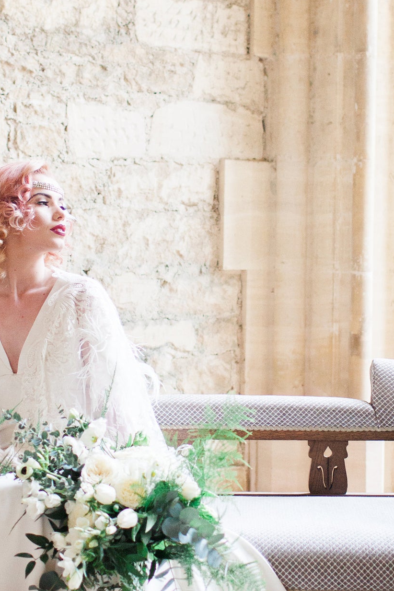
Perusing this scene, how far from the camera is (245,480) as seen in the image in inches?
187

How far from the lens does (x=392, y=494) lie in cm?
378

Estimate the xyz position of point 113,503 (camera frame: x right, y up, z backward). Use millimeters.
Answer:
(-182, -447, -2693)

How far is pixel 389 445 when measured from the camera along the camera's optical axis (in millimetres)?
4782

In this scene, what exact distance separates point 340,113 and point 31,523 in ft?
7.71

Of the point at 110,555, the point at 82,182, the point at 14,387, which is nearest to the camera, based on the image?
the point at 110,555

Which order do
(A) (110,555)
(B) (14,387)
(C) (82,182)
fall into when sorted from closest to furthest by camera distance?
(A) (110,555) → (B) (14,387) → (C) (82,182)

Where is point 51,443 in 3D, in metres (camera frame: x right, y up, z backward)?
(-0.34, -0.34, -2.87)

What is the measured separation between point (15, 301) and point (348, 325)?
1.70 meters

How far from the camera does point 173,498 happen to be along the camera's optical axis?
2.70 metres

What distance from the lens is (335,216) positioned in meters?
4.60

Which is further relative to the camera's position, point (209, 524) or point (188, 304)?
point (188, 304)

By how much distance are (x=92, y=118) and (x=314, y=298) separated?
1.11 m

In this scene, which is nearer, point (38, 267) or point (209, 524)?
point (209, 524)

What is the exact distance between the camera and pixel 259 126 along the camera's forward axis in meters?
4.73

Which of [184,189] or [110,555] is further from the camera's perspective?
[184,189]

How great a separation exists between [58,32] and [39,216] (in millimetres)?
1161

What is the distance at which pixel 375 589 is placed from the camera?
291 cm

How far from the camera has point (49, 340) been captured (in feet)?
10.3

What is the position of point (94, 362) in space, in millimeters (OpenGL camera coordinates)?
(-259, -166, -3078)

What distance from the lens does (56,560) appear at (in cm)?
275

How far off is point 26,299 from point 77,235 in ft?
3.53

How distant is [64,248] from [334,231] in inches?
58.9
